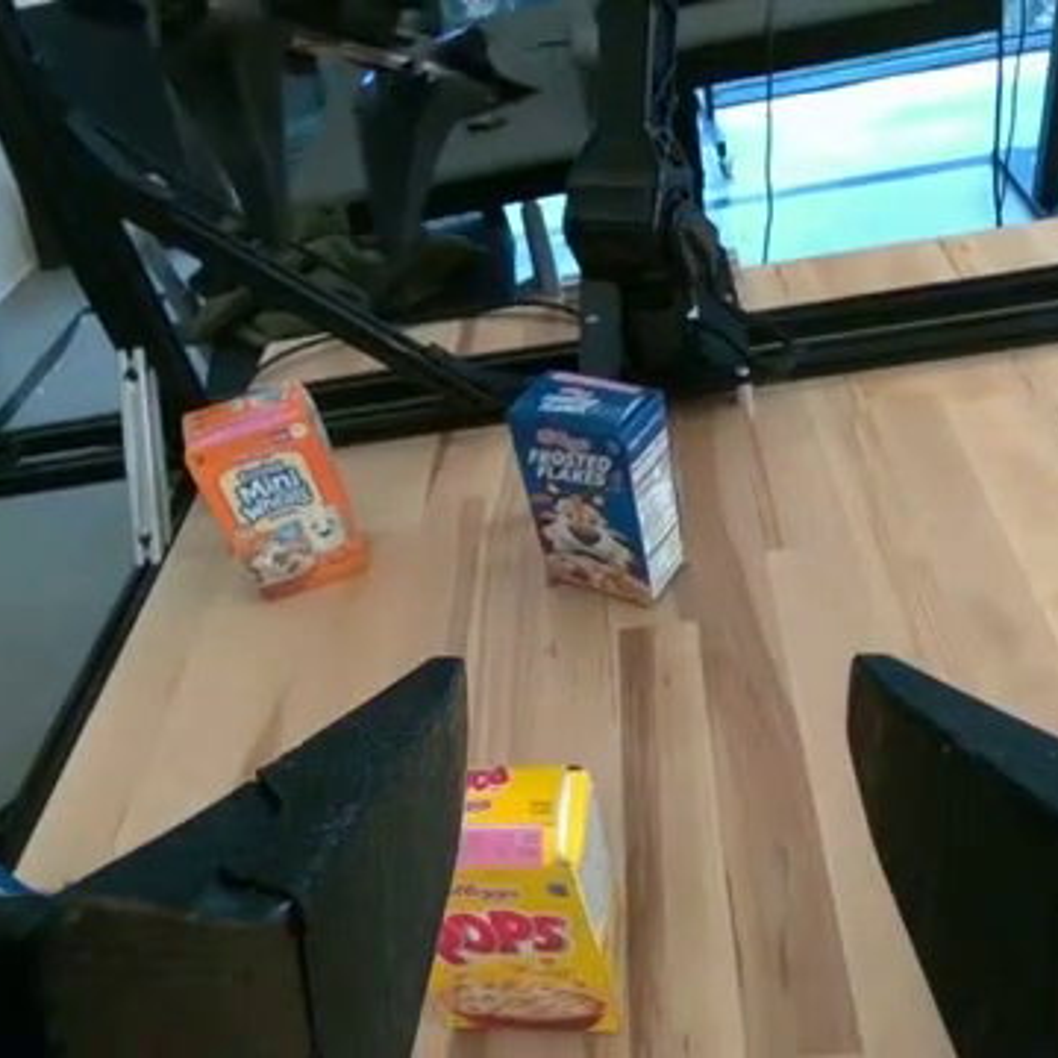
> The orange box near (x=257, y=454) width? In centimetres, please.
7.5 centimeters
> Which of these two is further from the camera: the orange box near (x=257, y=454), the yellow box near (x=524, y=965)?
the orange box
